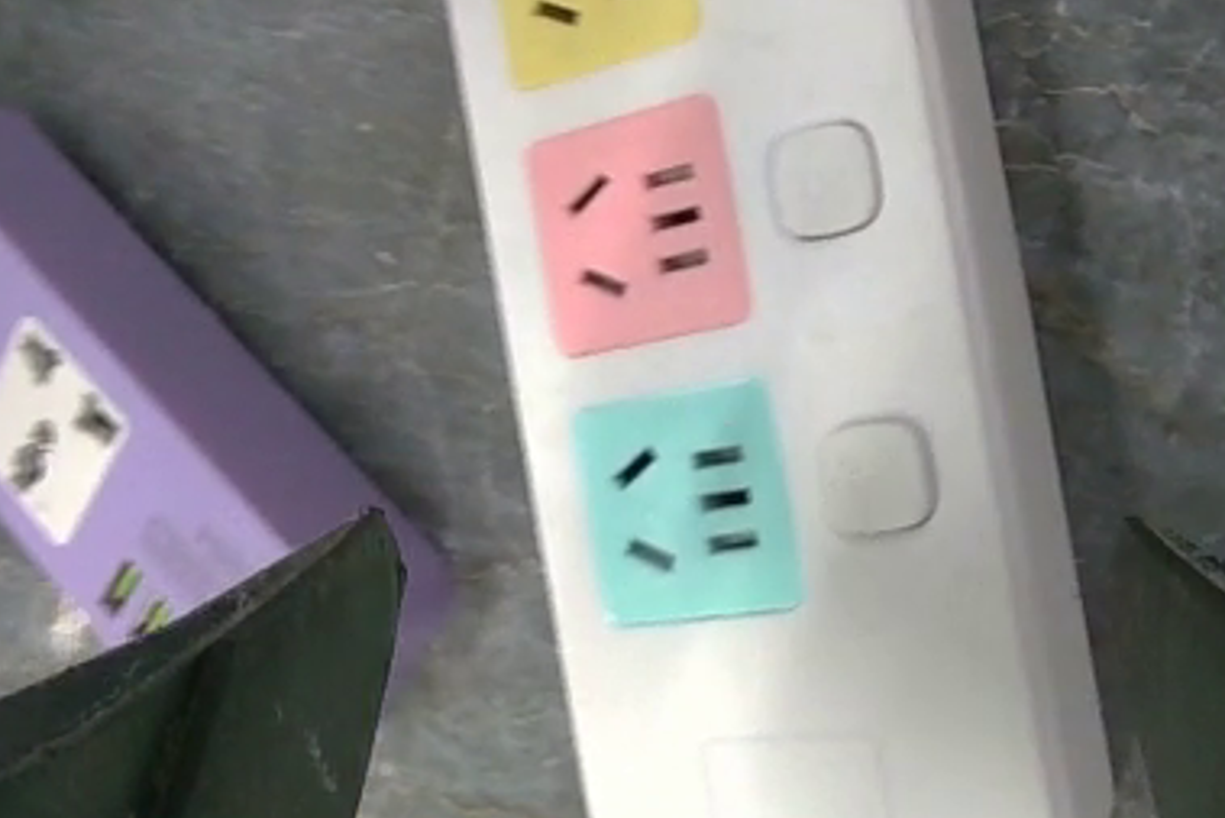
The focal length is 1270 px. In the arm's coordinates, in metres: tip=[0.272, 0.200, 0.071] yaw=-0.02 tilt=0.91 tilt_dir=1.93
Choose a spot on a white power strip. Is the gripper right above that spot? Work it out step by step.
White power strip: pixel (770, 334)
Where the gripper would land: (847, 518)
Offset right in the picture ≈ -0.012 m
Offset up in the picture ≈ 0.026 m
Picture right, in the arm's axes = (cos(yaw), sin(yaw)) = (cos(-0.02), sin(-0.02)) = (1.000, -0.020)
Picture up, in the arm's axes = (-sin(yaw), cos(yaw)) = (0.020, 1.000)
Move = offset right × picture right + offset up × picture up = -0.012 × (1.000, -0.020) + 0.026 × (0.020, 1.000) = (-0.011, 0.026) m
Target = tip + move = (0.272, 0.200) + (-0.011, 0.026) = (0.261, 0.226) m
Length of the move = √((-0.011)² + 0.026²) = 0.028 m
Lined up (within 0.02 m)? 0.028 ≥ 0.02, so no
